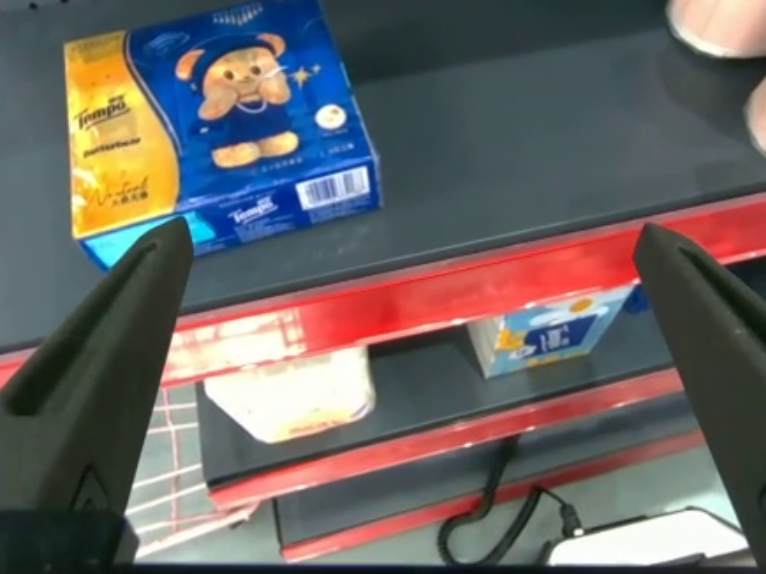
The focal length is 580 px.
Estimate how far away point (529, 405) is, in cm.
70.0
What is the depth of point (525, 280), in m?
0.338
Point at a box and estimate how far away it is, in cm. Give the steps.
Position in the image: (220, 141)
Endpoints: (71, 162), (352, 100)
Span in the image = sqrt((352 - 71)^2 + (162 - 100)^2) = 288 px
True span: about 15.3 cm
Distance from the camera = focal length * true span / span in the image = 580 * 15.3 / 288 = 30.8 cm
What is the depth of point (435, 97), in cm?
37.5
